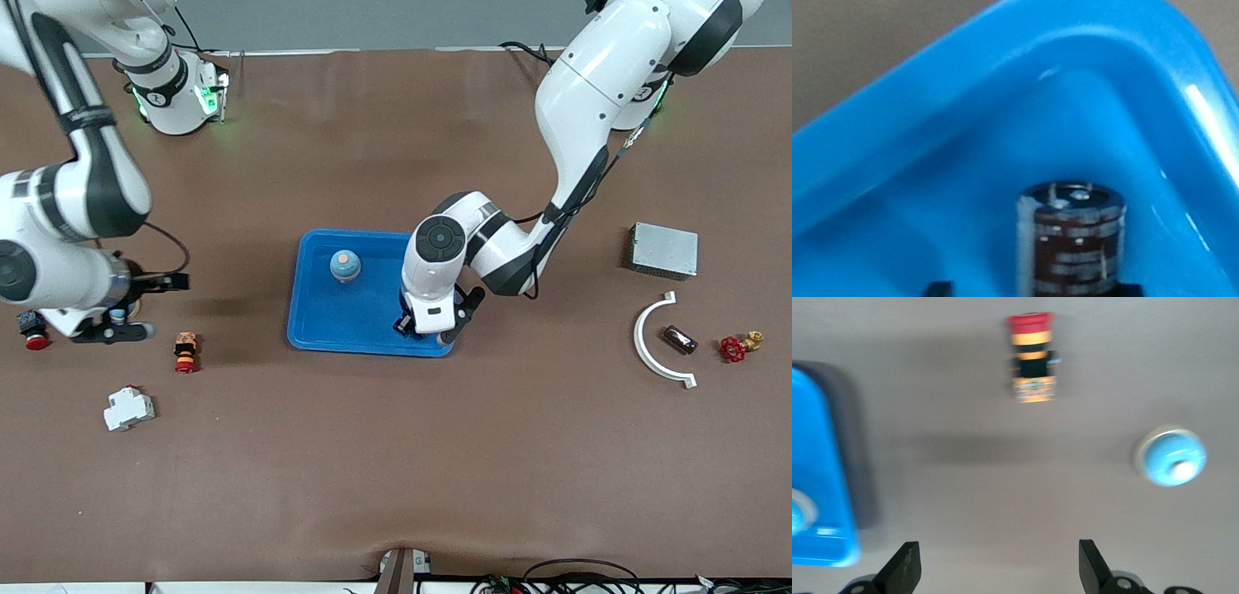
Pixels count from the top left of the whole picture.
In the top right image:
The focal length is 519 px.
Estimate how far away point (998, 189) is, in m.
0.154
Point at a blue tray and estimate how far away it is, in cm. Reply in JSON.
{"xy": [1223, 130], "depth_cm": 12.5}
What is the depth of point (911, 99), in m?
0.118
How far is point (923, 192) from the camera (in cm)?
15.3
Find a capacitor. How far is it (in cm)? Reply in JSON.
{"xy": [1071, 267], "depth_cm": 13.2}
